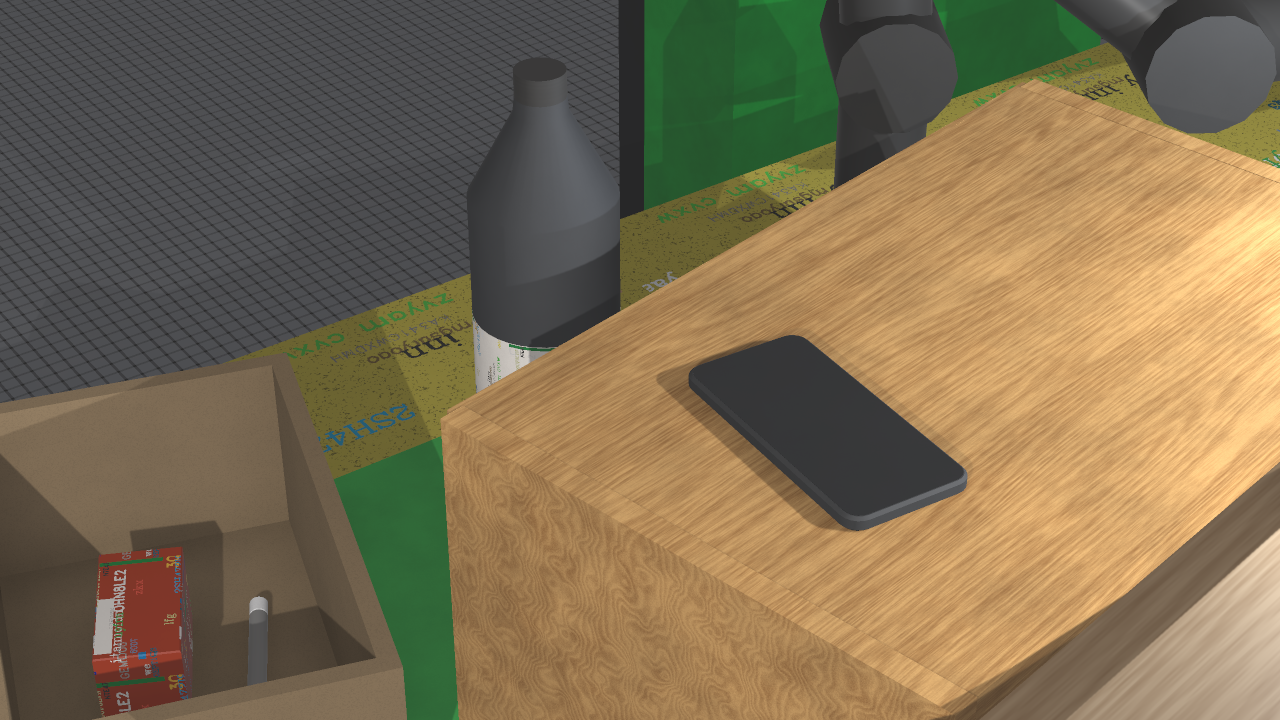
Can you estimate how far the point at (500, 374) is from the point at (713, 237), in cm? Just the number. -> 43
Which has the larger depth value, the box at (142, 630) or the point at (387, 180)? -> point at (387, 180)
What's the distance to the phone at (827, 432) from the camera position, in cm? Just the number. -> 103
